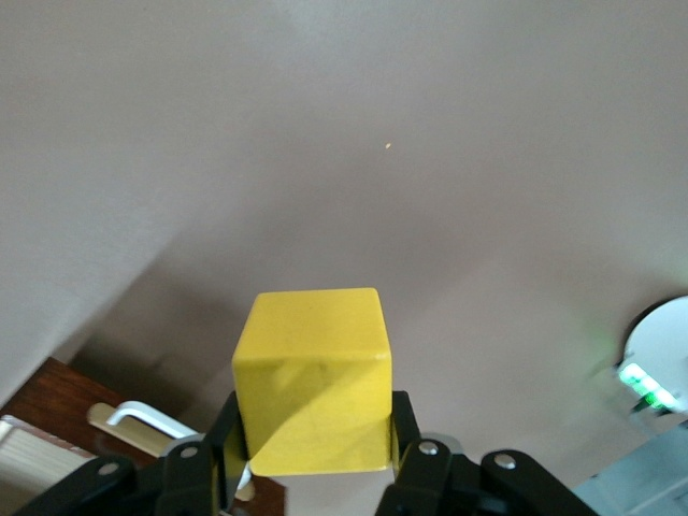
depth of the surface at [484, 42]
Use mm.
approximately 437 millimeters
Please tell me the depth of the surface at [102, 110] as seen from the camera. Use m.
approximately 0.437 meters
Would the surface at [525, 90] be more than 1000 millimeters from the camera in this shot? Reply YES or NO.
NO
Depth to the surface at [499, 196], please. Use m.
approximately 0.511 meters
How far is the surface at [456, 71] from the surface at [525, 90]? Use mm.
approximately 83 millimeters
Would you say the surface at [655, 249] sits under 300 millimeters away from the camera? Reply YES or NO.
NO
